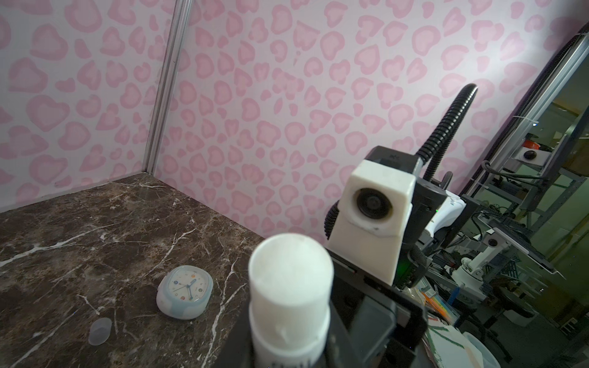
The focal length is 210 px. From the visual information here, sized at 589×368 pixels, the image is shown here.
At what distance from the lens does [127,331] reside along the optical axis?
346 millimetres

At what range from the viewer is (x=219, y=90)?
0.701 m

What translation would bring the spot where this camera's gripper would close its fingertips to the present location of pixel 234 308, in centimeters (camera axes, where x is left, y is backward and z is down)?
(11.5, -36.9, 21.3)

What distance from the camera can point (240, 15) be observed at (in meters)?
0.636

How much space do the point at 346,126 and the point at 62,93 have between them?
0.727 meters

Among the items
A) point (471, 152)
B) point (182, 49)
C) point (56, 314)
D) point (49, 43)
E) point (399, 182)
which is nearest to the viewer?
point (399, 182)

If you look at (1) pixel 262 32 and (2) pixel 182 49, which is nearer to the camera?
(1) pixel 262 32

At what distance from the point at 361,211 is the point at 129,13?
730mm

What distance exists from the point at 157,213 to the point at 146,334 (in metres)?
0.332

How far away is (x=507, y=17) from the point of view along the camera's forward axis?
53.9 centimetres

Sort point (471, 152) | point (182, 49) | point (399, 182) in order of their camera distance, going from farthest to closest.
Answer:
point (182, 49)
point (471, 152)
point (399, 182)

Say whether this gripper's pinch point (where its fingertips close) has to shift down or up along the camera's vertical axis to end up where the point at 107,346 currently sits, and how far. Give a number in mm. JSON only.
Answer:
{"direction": "down", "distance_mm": 187}

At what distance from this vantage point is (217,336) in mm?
396

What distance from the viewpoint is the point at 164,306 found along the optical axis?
382mm

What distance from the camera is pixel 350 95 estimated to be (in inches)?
25.36

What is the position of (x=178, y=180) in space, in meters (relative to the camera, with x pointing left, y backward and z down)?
(0.422, -0.807, -0.011)

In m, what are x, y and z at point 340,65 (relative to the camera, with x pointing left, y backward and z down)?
(-0.165, -0.628, -0.337)

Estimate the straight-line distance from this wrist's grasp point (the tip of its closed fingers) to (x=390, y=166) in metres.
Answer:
0.089

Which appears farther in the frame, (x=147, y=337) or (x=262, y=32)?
(x=262, y=32)

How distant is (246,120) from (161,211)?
38.0 cm

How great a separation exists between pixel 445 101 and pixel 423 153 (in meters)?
0.626

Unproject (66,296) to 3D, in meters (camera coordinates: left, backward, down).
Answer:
(0.375, -0.350, 0.180)

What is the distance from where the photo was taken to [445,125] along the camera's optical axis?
0.475 ft

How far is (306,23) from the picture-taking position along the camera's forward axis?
24.26 inches

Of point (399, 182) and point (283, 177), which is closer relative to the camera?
point (399, 182)

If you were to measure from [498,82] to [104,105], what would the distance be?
3.550 feet

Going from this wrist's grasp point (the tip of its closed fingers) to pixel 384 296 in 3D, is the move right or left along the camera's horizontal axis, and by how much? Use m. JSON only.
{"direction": "right", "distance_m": 0.063}
